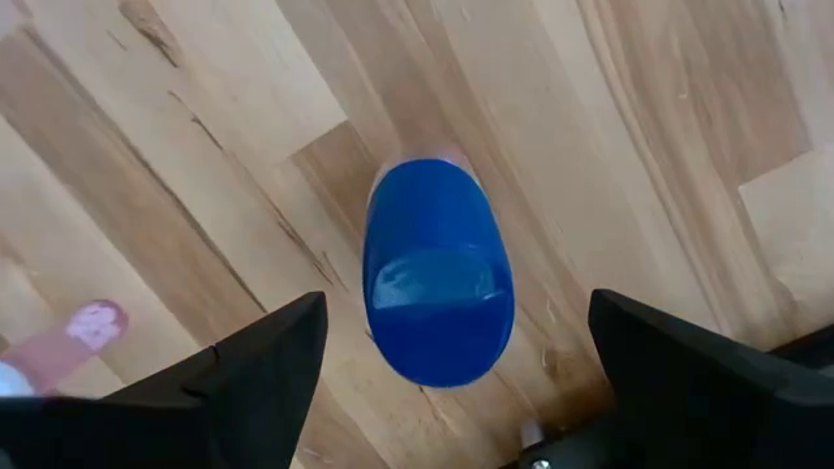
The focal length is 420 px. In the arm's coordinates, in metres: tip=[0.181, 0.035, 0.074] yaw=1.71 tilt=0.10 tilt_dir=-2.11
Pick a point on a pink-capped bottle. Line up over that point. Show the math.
Pink-capped bottle: pixel (90, 327)
Going straight down, the gripper lands at: (463, 213)
Gap right in the picture ≈ -0.197 m
Gap up in the picture ≈ -0.062 m
Picture right, in the arm's axes = (cos(yaw), sin(yaw)) = (cos(1.71), sin(1.71)) = (-0.139, 0.990)
Picture up, in the arm's axes = (-sin(yaw), cos(yaw)) = (-0.990, -0.139)
Move = gap right · picture right + gap up · picture up = -0.197 · (-0.139, 0.990) + (-0.062) · (-0.990, -0.139) = (0.089, -0.186) m
Goal = tip + move = (0.181, 0.035) + (0.089, -0.186) = (0.270, -0.151) m
Length of the move = √(0.089² + (-0.186)²) = 0.206 m
Already lined up (within 0.02 m)? 0.206 ≥ 0.02, so no
